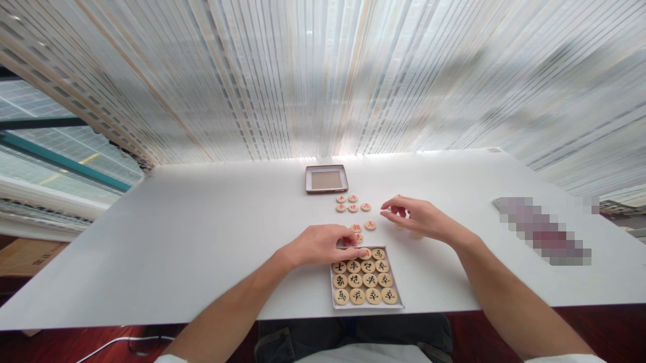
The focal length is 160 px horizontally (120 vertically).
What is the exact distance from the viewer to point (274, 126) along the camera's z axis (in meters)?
0.430

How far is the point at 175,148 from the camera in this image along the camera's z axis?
0.512 metres

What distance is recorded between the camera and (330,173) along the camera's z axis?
1.633ft

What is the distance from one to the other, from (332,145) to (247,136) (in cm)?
26.0

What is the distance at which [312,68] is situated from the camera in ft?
1.000

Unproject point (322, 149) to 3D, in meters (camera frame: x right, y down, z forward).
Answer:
(-0.005, -0.136, 0.534)

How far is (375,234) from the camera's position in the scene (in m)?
0.351

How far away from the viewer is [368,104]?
38.2 cm

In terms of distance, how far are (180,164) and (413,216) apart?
0.768 metres

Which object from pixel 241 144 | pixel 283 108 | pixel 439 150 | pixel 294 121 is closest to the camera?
pixel 283 108

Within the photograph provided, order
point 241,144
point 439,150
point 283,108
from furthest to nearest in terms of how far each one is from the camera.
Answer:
point 439,150
point 241,144
point 283,108

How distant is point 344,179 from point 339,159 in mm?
139

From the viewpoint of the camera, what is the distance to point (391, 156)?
57.0cm

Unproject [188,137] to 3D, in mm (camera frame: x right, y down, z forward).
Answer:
(-402, -169, 465)

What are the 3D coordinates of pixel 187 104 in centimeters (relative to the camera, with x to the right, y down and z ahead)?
(-32.2, -23.7, 37.1)

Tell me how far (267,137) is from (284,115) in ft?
0.367

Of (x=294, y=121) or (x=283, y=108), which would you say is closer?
(x=283, y=108)

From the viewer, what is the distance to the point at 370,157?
56.8 centimetres

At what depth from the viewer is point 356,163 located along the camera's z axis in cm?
57.2

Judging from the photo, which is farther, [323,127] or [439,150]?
[439,150]

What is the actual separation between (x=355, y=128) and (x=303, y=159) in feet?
0.708

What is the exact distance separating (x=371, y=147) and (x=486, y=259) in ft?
1.442
